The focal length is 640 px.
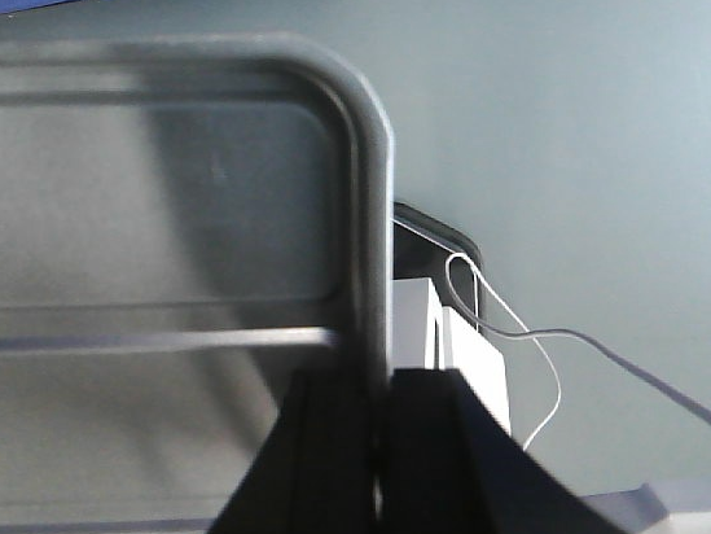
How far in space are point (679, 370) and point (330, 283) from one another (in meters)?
1.149

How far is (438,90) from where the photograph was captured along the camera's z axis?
0.955 m

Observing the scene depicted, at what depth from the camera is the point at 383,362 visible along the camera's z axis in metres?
0.125

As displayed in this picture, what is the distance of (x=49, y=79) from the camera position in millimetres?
115

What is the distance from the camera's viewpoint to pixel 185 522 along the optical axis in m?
0.178

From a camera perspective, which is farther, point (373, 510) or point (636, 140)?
point (636, 140)

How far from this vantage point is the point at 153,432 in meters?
0.163

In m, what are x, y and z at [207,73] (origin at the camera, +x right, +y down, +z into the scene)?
(-0.026, -0.035, 0.114)

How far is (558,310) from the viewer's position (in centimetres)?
103.0

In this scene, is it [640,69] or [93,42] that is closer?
[93,42]

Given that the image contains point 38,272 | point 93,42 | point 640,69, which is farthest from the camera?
point 640,69

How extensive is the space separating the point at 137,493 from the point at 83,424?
0.027m

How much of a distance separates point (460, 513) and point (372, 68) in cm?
94.8

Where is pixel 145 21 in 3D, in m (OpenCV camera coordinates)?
(-0.309, -0.364, 0.935)

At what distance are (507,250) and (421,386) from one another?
88.8 cm

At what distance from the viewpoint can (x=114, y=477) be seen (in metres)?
0.174

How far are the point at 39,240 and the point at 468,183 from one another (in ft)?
2.896

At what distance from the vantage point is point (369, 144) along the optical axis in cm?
11.6

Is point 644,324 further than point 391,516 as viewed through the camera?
Yes

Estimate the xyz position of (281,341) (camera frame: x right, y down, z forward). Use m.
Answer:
(-0.016, 0.016, 0.140)

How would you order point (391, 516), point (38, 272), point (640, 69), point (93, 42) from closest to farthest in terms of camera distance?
point (391, 516), point (93, 42), point (38, 272), point (640, 69)

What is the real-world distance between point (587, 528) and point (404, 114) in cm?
95.4

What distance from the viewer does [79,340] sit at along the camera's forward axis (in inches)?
5.89
